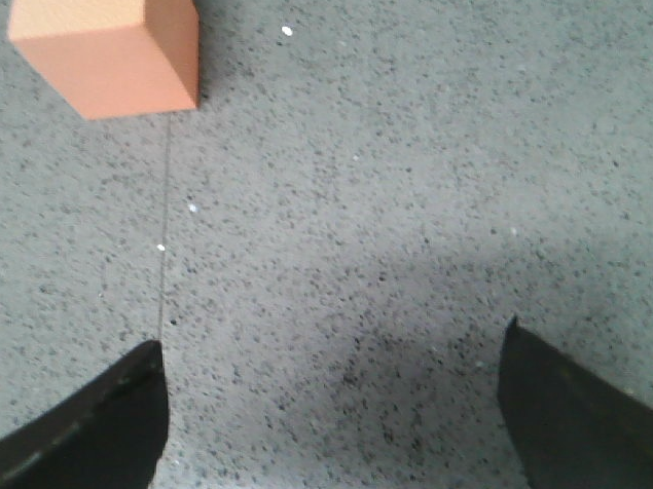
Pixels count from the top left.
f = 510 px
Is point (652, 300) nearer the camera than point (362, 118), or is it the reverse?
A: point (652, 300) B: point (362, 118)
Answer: A
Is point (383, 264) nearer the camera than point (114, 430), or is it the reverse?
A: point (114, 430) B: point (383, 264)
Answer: A
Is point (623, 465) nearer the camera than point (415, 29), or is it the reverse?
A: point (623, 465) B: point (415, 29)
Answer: A
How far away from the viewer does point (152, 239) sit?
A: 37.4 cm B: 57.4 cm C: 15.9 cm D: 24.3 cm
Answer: D
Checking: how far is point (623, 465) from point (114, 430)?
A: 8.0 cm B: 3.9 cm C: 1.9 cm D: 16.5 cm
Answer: A
